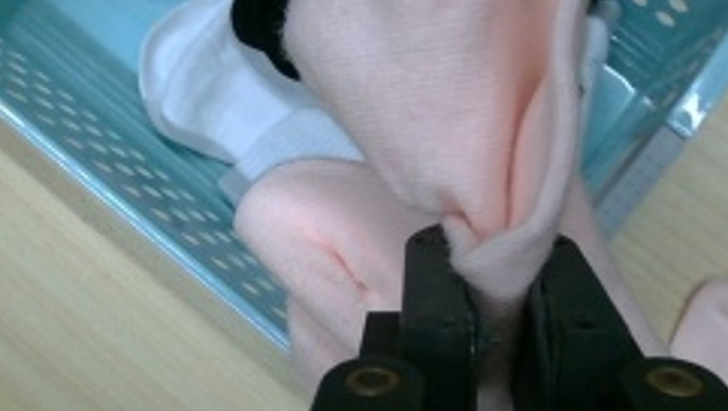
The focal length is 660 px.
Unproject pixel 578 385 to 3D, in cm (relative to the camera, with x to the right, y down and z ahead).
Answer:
(2.5, 2.1, 7.3)

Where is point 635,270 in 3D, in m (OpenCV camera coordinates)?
(0.127, 0.030, 0.296)

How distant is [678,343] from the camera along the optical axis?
0.953 feet

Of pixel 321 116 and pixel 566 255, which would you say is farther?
pixel 321 116

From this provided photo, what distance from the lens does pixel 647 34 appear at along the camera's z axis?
0.294m

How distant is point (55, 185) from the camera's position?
34.0 centimetres

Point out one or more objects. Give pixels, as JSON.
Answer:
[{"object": "pink sock", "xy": [454, 71]}]

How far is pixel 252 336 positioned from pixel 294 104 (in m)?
0.113

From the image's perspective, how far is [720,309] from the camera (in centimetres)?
28.9

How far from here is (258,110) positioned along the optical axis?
31.9cm

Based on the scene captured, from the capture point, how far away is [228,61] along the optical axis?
1.047 feet

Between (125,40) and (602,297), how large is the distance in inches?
12.10

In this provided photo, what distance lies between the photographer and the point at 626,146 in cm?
24.7

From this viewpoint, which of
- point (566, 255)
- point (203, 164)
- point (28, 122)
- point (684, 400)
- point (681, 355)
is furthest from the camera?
point (203, 164)

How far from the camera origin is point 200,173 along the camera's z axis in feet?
1.069

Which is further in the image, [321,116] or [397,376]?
[321,116]

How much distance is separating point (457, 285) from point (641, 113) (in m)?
0.208

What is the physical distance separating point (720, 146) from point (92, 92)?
0.303 m
